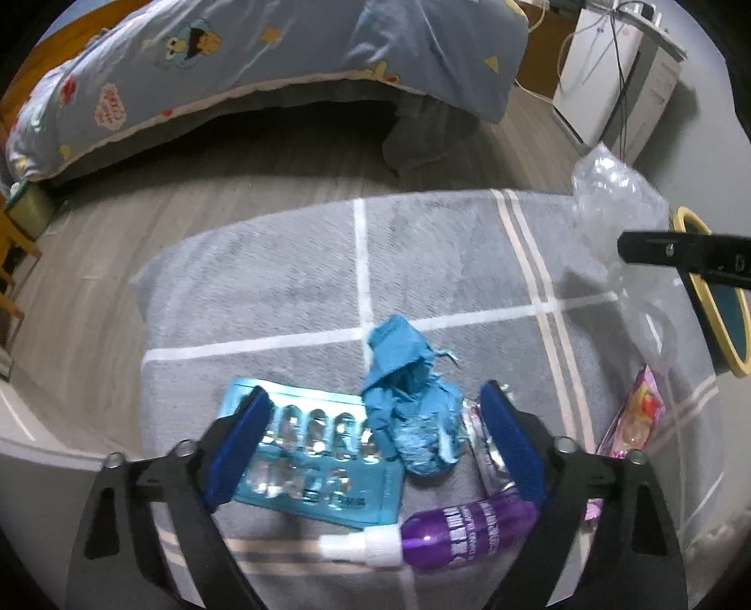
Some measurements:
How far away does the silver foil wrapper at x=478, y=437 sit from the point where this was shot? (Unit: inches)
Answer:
about 5.4 in
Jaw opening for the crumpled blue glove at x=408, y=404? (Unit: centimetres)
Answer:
about 4.5 cm
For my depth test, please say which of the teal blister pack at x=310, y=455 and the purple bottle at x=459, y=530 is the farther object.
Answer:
the teal blister pack
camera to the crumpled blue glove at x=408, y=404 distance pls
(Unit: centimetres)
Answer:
about 12.3 cm
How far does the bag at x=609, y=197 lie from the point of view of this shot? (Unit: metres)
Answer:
about 0.111 m
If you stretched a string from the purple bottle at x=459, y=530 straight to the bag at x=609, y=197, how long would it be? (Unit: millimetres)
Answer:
about 184 mm
